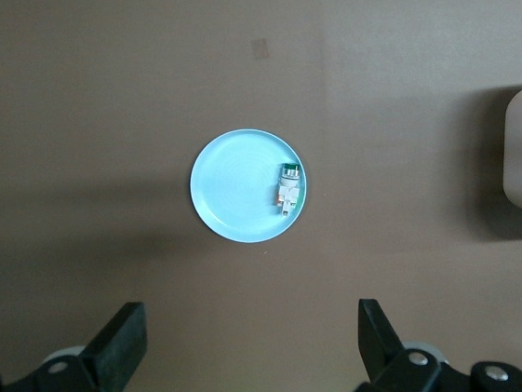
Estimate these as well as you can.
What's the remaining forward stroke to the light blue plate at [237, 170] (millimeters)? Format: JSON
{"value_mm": 423}

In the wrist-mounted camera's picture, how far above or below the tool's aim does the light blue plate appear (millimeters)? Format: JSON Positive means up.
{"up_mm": 28}

